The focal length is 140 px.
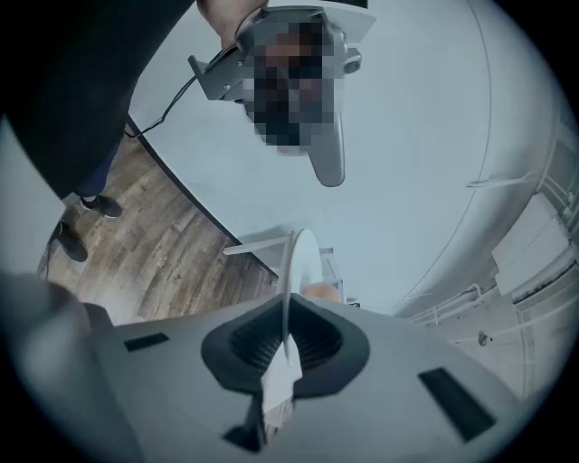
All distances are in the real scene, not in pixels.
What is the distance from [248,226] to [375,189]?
962mm

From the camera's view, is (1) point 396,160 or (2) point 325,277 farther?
(2) point 325,277

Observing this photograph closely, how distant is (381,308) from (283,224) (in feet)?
12.423

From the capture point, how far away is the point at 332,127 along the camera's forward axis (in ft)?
0.278

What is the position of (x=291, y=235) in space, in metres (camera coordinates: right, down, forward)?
(0.014, 0.037, 0.876)

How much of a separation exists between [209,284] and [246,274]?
45.5 centimetres

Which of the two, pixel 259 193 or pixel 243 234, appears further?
pixel 243 234

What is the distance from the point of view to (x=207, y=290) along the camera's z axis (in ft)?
3.144

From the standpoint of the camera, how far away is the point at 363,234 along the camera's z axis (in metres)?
0.990

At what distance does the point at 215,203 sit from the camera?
959mm

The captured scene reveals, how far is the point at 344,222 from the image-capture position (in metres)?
0.924

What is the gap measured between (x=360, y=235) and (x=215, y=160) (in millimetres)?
1136

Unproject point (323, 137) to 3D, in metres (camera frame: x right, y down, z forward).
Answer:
(0.026, -0.071, 0.092)

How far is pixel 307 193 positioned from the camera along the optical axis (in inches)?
31.63

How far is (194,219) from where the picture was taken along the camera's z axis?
96.3 centimetres

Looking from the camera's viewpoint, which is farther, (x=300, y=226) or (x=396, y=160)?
(x=300, y=226)

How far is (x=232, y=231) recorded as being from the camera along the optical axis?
3.923 feet
